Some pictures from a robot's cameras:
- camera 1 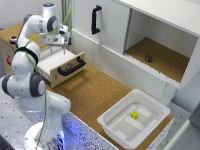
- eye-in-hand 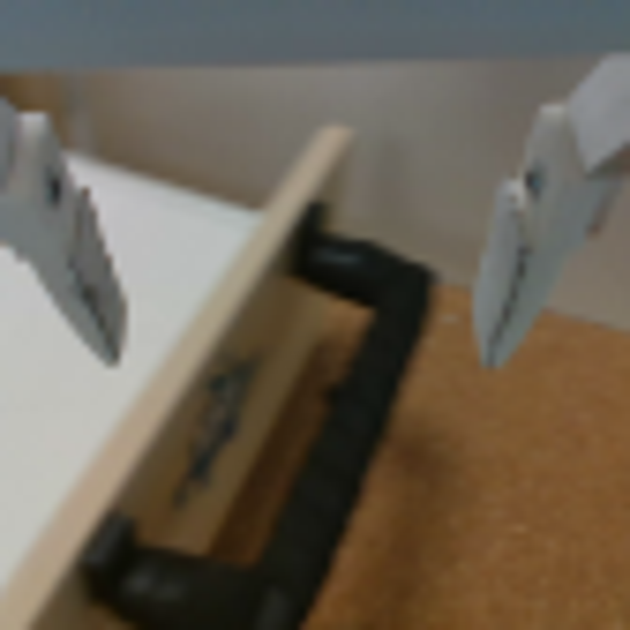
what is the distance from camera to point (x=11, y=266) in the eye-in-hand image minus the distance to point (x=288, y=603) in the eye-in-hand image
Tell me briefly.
22.1 cm farther.
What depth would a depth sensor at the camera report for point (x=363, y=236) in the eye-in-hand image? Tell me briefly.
Roughly 62.9 cm.
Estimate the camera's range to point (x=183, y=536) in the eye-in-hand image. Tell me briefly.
Maybe 39.6 cm.
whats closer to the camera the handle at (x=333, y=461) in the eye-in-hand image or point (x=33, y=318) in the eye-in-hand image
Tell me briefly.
The handle at (x=333, y=461) in the eye-in-hand image is in front.
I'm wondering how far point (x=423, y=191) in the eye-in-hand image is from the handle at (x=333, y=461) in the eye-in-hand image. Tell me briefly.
Roughly 30.7 cm in a straight line.
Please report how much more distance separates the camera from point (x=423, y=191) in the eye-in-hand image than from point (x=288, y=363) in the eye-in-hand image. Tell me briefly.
I'd say 9.0 cm.
